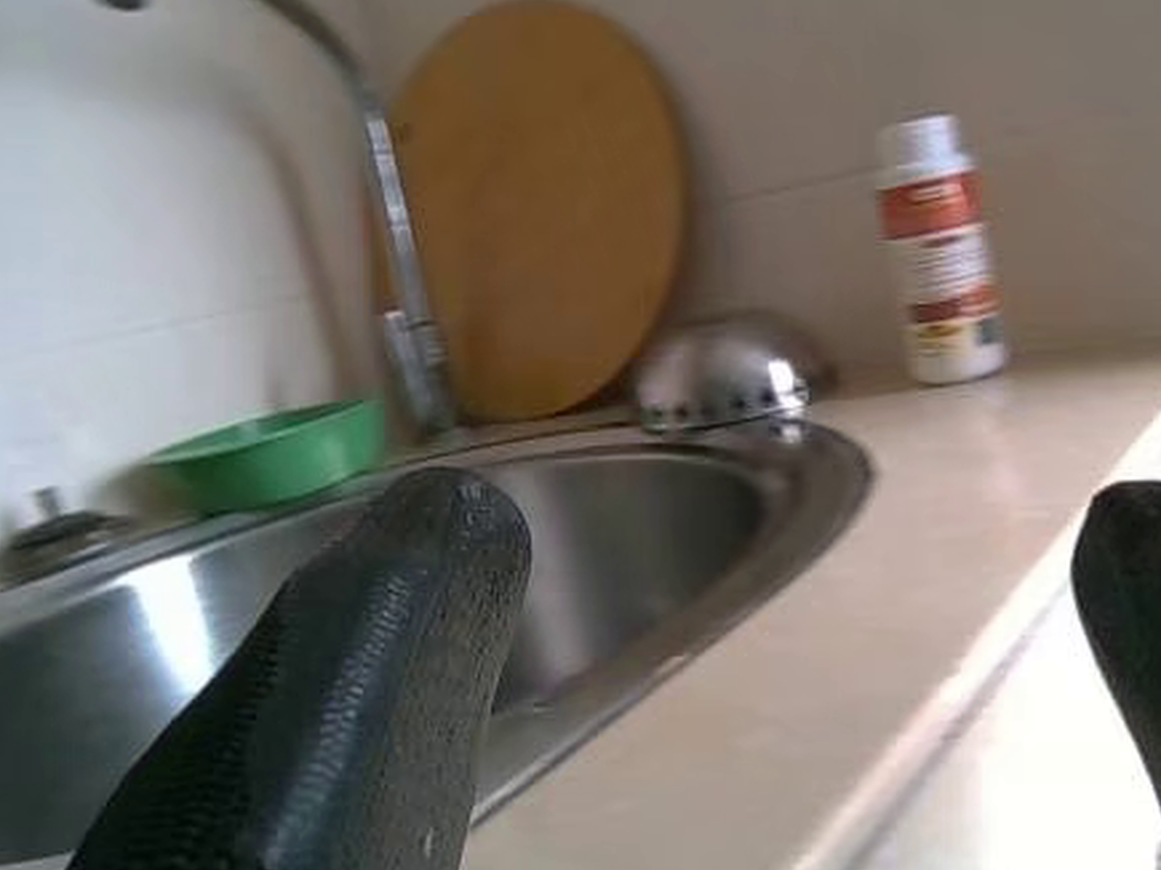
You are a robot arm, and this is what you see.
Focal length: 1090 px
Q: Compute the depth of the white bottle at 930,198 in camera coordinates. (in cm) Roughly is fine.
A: 54 cm
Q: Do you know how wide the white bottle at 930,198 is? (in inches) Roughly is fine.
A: 2 in
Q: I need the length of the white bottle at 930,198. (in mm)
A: 132 mm
